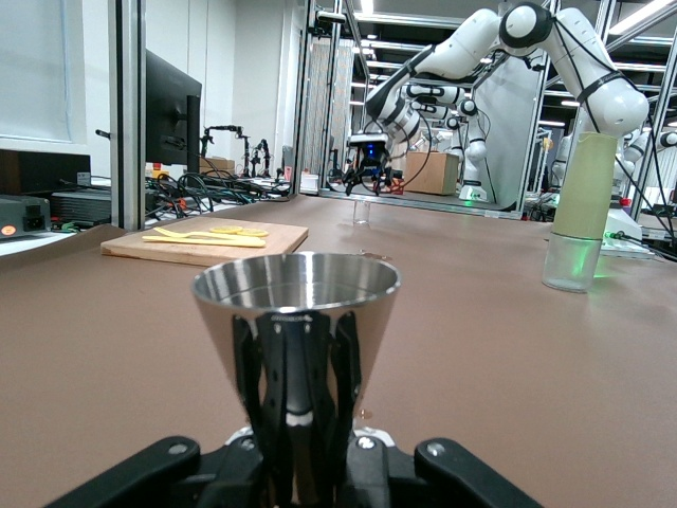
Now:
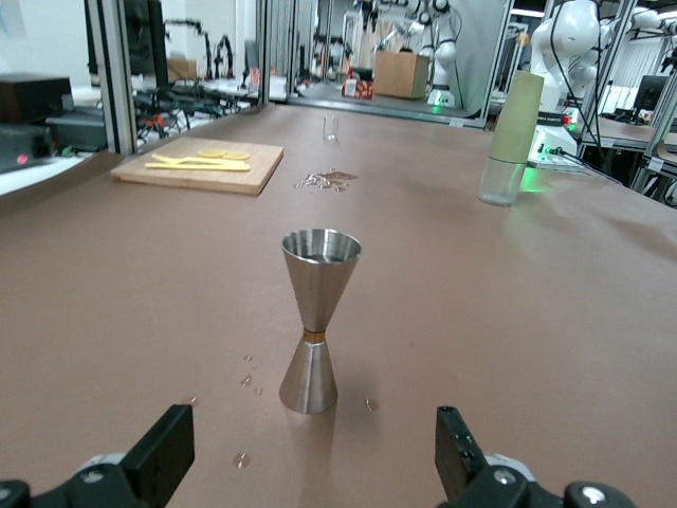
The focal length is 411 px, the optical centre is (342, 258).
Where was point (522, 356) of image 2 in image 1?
out of view
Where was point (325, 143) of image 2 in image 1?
[355, 227]
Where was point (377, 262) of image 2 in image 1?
[424, 363]
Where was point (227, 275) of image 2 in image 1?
[200, 377]
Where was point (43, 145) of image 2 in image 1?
[38, 217]
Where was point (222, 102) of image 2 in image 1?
[252, 192]
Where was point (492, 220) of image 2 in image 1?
[569, 309]
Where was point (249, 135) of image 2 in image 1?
[272, 218]
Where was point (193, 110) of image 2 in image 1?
[220, 197]
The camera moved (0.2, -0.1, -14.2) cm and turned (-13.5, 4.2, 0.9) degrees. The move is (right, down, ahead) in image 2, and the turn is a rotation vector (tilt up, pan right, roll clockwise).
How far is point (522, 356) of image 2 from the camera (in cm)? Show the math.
In image 1: out of view, so can't triangulate
Estimated depth ≈ 35.6 cm
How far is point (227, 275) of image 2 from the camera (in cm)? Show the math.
In image 1: (200, 377)
Lens distortion: small
Without the rotation = (200, 377) rotated by (13.5, -4.2, -0.9) degrees = (173, 281)
Shift in x = 173 - 227 = -54 px
Pixels from centre = 173 - 342 = -169 px
Depth = (focal length × move right - pixels from centre × move ahead) / shift = (411 × 0.2 - (-169) × (-14.2)) / (-54) = (82.2 - 2399.8) / (-54) = -2317.6 / (-54) = 42.9 cm
